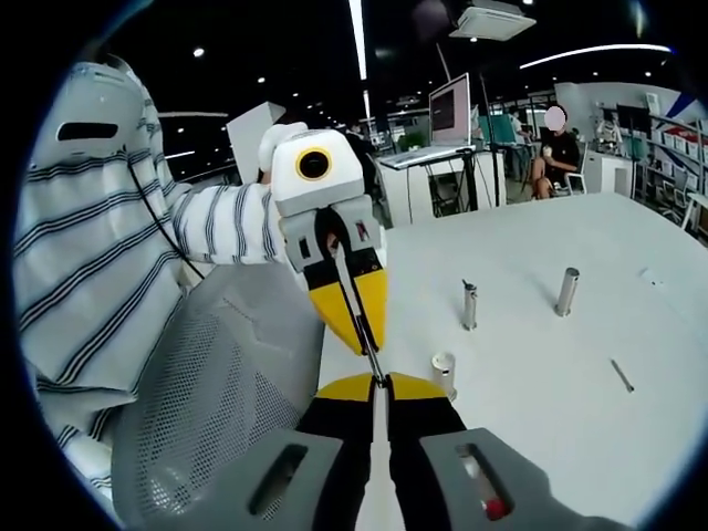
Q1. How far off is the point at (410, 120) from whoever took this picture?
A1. 434.3 centimeters

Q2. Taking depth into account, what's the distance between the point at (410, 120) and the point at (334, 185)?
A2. 536.8 centimeters

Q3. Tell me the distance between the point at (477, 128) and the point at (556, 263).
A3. 197.9 centimeters

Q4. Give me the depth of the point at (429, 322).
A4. 29.7 centimeters

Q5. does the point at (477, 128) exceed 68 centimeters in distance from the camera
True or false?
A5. true

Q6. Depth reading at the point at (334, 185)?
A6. 17.5 centimeters

